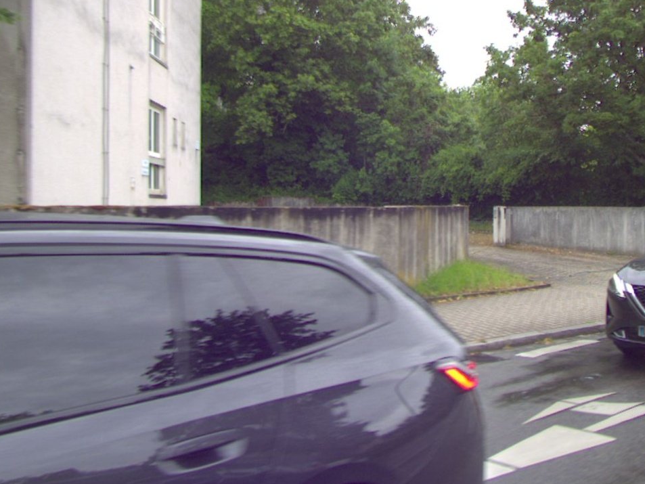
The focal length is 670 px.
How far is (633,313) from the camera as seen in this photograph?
6.78 metres

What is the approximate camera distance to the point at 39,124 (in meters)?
11.5

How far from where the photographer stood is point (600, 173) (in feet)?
88.9

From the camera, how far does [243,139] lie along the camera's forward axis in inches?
1275

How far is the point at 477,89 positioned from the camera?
1197 inches

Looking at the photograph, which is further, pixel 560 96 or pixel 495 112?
pixel 495 112

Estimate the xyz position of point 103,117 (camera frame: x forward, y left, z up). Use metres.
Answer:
(14.51, 4.71, 2.59)

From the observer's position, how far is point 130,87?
16.2 meters

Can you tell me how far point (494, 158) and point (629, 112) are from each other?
870cm

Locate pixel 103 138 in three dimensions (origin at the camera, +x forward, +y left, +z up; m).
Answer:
(14.53, 4.70, 2.16)

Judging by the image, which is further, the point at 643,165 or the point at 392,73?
the point at 392,73

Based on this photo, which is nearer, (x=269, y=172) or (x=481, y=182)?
(x=481, y=182)

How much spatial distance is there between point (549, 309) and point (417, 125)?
24681 millimetres

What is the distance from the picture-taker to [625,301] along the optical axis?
22.6ft

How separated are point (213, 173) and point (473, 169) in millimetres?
17980

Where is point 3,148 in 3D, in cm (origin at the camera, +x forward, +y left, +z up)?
(1134, 532, 152)

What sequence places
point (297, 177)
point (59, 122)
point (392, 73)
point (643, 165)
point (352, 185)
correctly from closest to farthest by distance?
point (59, 122) → point (643, 165) → point (352, 185) → point (392, 73) → point (297, 177)

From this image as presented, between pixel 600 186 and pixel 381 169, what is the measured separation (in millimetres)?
10510

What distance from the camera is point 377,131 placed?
112ft

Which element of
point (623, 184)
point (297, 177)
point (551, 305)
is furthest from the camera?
point (297, 177)

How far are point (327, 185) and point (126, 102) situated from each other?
2103cm

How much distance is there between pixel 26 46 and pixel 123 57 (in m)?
4.58

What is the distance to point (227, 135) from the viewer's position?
132ft
